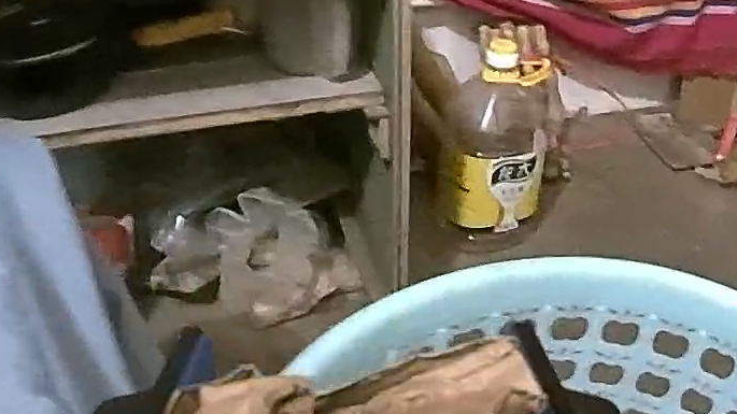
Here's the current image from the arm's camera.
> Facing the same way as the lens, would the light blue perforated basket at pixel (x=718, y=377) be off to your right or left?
right
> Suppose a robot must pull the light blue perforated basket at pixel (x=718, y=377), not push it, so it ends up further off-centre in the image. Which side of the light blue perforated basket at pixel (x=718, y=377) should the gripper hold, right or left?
right
